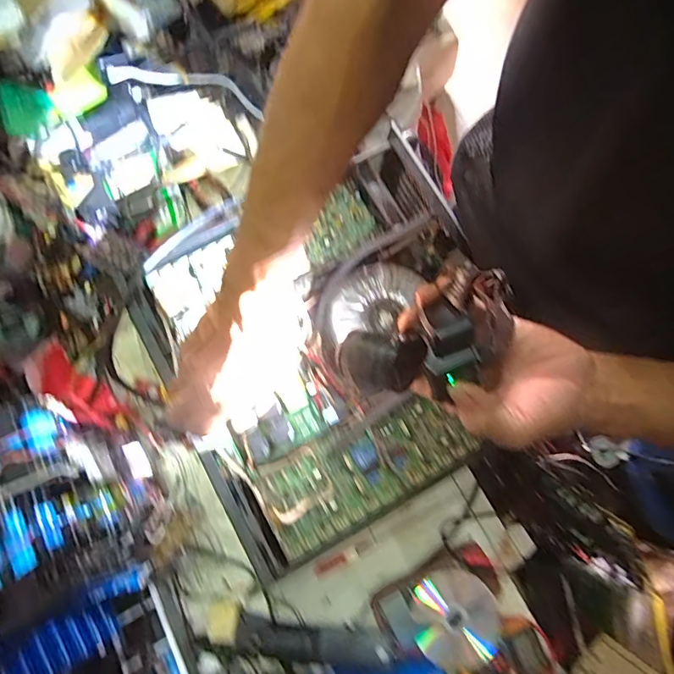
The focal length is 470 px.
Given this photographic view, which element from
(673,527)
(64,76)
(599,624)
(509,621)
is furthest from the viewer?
(673,527)

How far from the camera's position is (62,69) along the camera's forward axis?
0.684 m

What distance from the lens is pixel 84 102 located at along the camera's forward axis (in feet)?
2.341

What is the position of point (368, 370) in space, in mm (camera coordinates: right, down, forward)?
(24, 25, 354)

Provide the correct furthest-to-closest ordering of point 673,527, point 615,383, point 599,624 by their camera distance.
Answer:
1. point 673,527
2. point 599,624
3. point 615,383

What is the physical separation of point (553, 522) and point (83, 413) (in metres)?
1.007

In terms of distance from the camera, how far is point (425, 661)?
2.016 feet

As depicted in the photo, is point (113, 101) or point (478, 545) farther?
point (113, 101)

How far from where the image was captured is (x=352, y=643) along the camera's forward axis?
0.610m

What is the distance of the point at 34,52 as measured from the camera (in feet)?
2.099

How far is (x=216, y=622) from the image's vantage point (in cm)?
61.9

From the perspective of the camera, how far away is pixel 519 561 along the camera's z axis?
25.56 inches

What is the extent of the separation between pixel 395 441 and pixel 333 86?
425 mm

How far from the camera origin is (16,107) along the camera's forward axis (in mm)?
655

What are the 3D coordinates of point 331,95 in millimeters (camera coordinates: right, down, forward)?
(-4, -163, 318)

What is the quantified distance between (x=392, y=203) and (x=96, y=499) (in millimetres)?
508

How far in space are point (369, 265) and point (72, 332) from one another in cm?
44.5

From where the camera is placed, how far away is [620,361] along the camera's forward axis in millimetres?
364

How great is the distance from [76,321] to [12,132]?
0.282 metres

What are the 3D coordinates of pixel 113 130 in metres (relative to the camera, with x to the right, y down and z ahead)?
(-0.350, -0.324, 0.741)

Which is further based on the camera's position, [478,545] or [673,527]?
[673,527]

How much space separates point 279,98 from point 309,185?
61 millimetres

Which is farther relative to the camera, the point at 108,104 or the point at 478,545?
the point at 108,104
